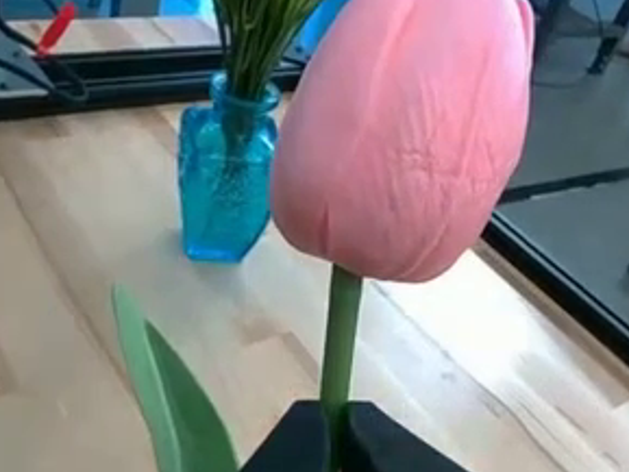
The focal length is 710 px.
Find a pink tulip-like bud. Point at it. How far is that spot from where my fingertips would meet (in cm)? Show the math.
Where the fingertips would meet: pixel (346, 436), depth ≈ 10.9 cm
Pink tulip-like bud: pixel (401, 135), depth ≈ 9.4 cm
Forward = object depth − fingertip depth = 9.4 − 10.9 = -1.5 cm
Right of the fingertips ≈ 0.6 cm
Down from the fingertips ≈ -4.3 cm
Straight-line distance = √(forward² + right² + down²) = √((-1.5)² + 0.6² + (-4.3)²) = 4.6 cm
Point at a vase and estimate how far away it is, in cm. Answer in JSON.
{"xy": [227, 140], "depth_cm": 45.5}
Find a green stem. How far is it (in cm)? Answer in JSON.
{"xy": [349, 283], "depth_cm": 10.6}
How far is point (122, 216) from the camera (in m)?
0.53
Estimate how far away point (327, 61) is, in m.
0.10
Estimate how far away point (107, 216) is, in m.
0.53
